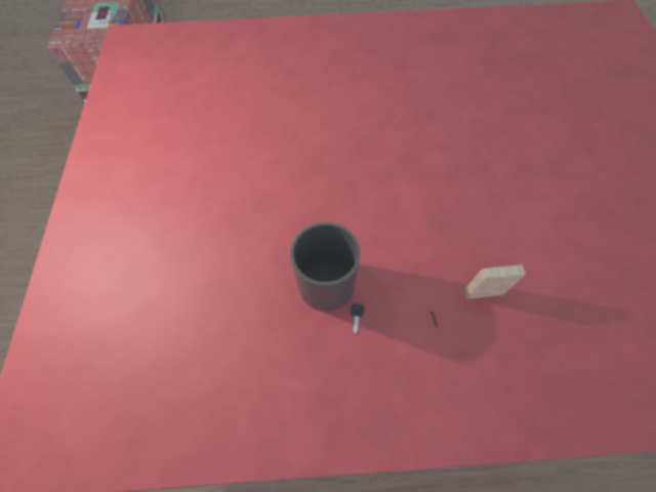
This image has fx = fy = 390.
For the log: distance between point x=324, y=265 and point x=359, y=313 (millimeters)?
98 mm

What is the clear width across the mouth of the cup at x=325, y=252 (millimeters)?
88 mm

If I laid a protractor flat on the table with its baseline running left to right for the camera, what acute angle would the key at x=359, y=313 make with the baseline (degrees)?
82 deg

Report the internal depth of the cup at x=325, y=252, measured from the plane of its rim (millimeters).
112 mm

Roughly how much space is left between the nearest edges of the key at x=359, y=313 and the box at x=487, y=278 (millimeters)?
167 mm

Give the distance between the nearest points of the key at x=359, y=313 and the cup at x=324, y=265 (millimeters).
7 mm

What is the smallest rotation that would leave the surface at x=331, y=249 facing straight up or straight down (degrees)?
89 deg

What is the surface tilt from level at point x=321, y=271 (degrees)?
0 deg

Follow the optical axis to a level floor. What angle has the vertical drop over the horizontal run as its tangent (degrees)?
63 deg

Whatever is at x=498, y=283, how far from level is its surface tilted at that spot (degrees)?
90 deg

